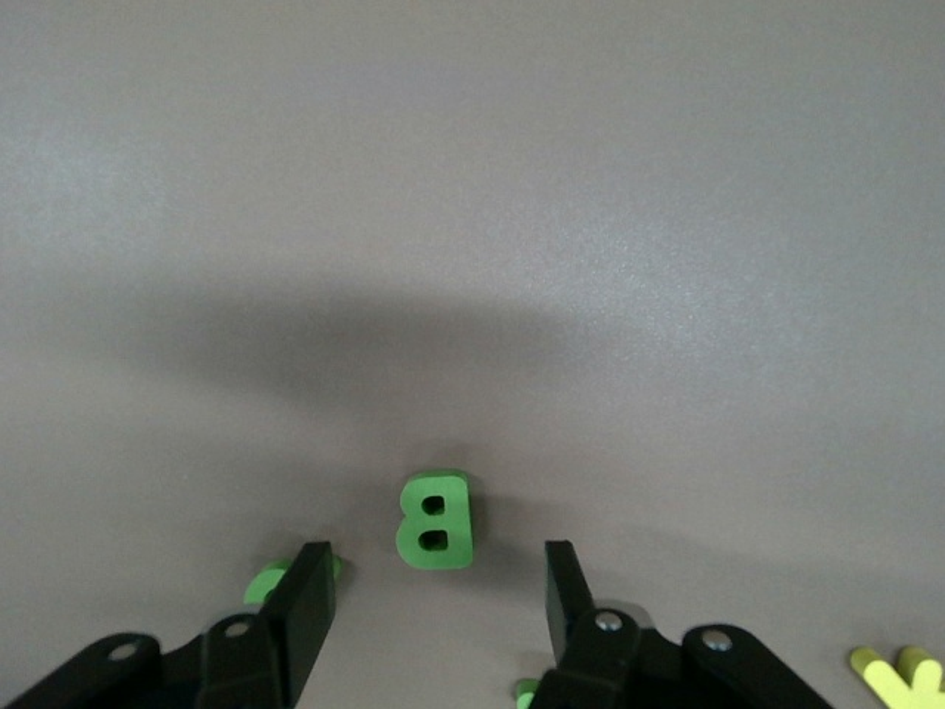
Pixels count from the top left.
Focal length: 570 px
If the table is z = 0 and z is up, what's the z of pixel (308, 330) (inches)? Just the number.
0.0
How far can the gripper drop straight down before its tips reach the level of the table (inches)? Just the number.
1.1
